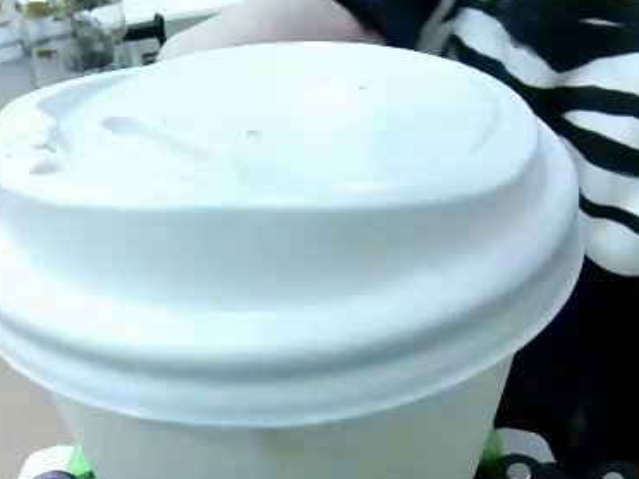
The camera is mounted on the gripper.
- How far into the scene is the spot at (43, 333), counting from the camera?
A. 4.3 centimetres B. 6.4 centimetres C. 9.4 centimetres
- B
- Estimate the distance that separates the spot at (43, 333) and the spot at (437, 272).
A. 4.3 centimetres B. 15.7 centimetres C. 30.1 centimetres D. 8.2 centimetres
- A
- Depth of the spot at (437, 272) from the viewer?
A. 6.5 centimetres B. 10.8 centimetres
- A
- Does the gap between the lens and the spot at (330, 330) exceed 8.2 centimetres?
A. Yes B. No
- B
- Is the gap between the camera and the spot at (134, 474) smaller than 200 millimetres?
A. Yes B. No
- A
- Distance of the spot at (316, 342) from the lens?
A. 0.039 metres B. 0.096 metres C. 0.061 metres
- C
